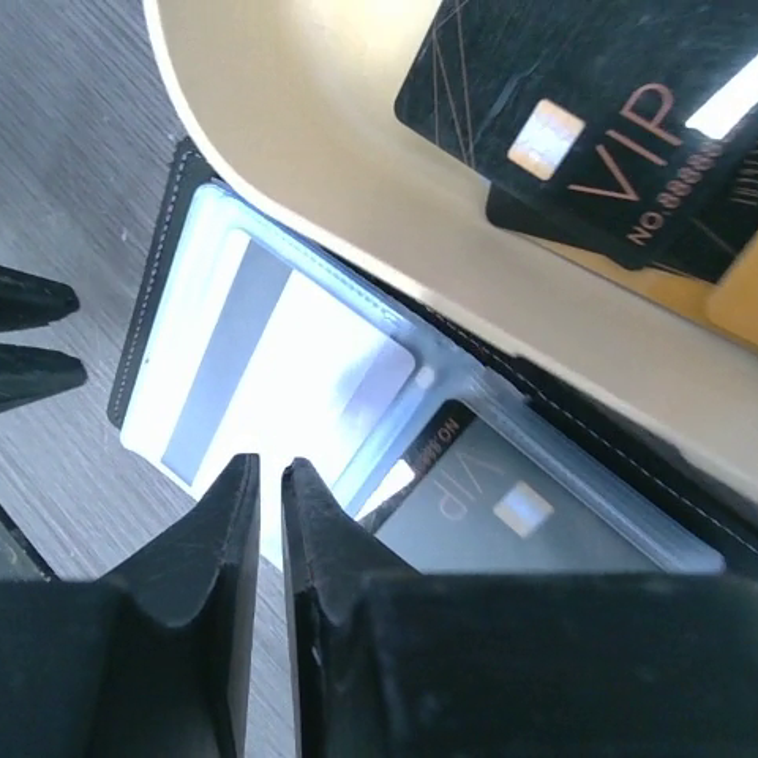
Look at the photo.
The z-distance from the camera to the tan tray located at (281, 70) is 5.0 in.
